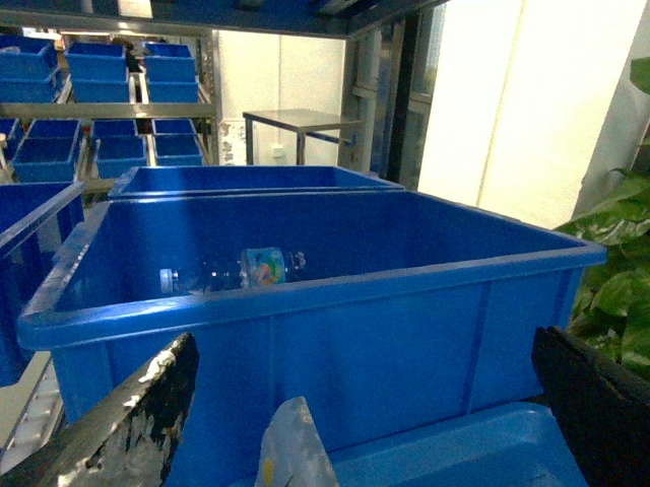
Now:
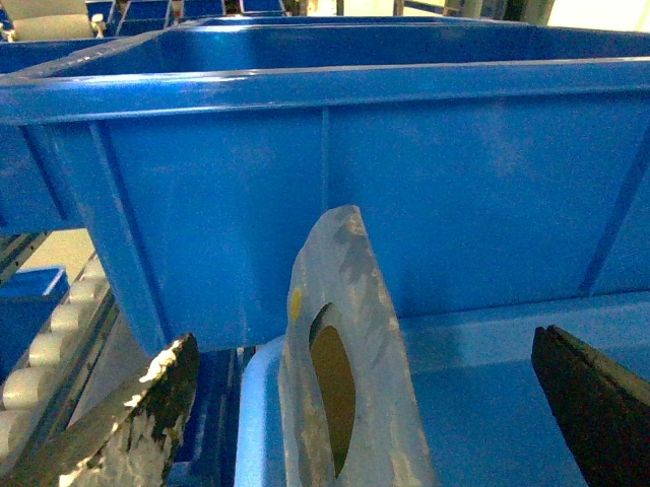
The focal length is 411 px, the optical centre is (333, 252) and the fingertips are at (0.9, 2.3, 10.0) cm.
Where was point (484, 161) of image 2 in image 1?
[383, 335]
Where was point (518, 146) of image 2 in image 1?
[404, 323]
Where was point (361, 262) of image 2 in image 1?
[312, 444]
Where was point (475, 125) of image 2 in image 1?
[375, 313]
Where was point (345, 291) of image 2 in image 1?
[306, 466]
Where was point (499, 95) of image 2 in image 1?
[386, 296]
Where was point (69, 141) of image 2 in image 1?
[76, 353]
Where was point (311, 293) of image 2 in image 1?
[280, 465]
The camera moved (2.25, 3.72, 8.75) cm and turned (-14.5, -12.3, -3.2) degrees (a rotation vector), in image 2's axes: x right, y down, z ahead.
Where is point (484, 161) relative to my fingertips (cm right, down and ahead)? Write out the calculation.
Match in image 1: (383, 335)
Lens distortion: small
Without the rotation = (383, 335) rotated by (14.5, 12.3, 3.2) degrees = (473, 236)
Disparity in y = 236 - 161 = 75 px
Pixels from centre = 236 - 252 = -16 px
Depth = (focal length × move down - pixels from centre × move ahead) / disparity = (411 × 3.72 - (-16) × 8.75) / 75 = (1528.92 - (-140)) / 75 = 1668.92 / 75 = 22.3 cm
Right of the camera = (x - centre x) × depth / focal length = (484 - 333) × 22.3 / 411 = 8.2 cm
Down from the camera = (y - centre y) × depth / focal length = (161 - 252) × 22.3 / 411 = -4.9 cm
From the fingertips = (right, down, depth) - fingertips = (8.2, -4.9, 22.3) - (0.9, 2.3, 10.0) = (7.3, -7.2, 12.3) cm
Between the fingers? no
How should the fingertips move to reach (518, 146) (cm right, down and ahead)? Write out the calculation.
Match in image 1: (404, 323)
Lens distortion: small
Without the rotation = (404, 323) rotated by (14.5, 12.3, 3.2) degrees = (497, 226)
Disparity in y = 226 - 146 = 80 px
Pixels from centre = 226 - 252 = -26 px
Depth = (focal length × move down - pixels from centre × move ahead) / disparity = (411 × 3.72 - (-26) × 8.75) / 80 = (1528.92 - (-227.5)) / 80 = 1756.42 / 80 = 22.0 cm
Right of the camera = (x - centre x) × depth / focal length = (518 - 333) × 22.0 / 411 = 9.9 cm
Down from the camera = (y - centre y) × depth / focal length = (146 - 252) × 22.0 / 411 = -5.7 cm
From the fingertips = (right, down, depth) - fingertips = (9.9, -5.7, 22.0) - (0.9, 2.3, 10.0) = (9.0, -8.0, 12.0) cm
Between the fingers? no
